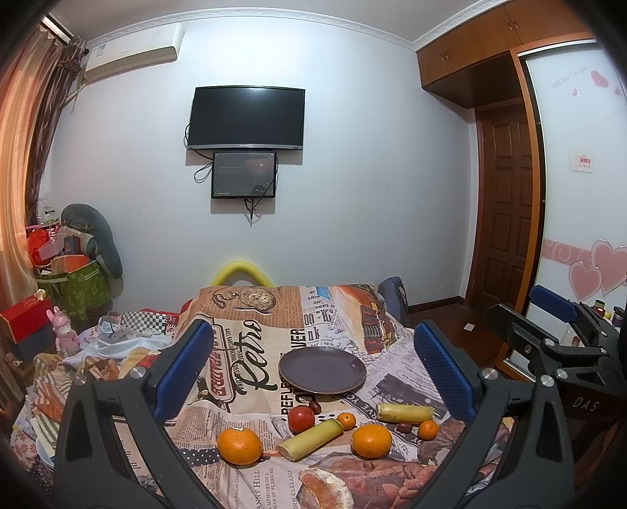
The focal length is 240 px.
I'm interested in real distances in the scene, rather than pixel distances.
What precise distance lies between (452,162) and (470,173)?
295 mm

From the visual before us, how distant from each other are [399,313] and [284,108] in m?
1.586

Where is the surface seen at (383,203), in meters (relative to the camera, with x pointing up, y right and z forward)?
(0.361, 0.513, 1.719)

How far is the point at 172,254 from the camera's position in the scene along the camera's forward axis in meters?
1.385

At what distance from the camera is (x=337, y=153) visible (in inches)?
60.95

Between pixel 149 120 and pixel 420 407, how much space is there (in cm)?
192.2

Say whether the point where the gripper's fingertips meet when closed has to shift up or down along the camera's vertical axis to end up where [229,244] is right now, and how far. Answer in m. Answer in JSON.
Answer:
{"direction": "up", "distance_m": 0.087}

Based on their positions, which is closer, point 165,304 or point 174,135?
point 174,135

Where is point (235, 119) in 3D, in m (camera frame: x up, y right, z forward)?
(0.815, -0.483, 1.262)

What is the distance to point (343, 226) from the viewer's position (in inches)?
65.69

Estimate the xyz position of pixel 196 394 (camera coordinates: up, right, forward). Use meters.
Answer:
(-0.284, -0.235, 0.375)

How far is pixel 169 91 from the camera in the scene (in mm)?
1136

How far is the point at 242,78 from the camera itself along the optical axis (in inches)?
49.56

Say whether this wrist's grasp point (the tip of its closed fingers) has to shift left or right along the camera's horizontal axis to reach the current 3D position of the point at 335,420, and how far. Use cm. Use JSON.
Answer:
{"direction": "right", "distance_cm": 3.5}

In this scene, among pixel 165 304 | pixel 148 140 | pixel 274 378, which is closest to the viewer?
pixel 274 378

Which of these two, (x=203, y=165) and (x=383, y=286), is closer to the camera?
(x=203, y=165)

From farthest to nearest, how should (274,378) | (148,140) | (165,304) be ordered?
(165,304) > (148,140) > (274,378)

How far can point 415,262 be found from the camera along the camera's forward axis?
1.920m

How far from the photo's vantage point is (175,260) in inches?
55.00

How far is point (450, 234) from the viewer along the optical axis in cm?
197.8

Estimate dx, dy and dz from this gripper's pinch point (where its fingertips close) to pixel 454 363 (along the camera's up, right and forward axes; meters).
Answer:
(-0.010, 0.057, -0.052)

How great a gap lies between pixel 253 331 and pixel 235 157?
1.084 m

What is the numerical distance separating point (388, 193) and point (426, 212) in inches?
16.81

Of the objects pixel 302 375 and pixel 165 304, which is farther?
pixel 165 304

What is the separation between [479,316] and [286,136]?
225.0 cm

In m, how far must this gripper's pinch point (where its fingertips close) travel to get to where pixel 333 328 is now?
0.593

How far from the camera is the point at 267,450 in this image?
10.94 inches
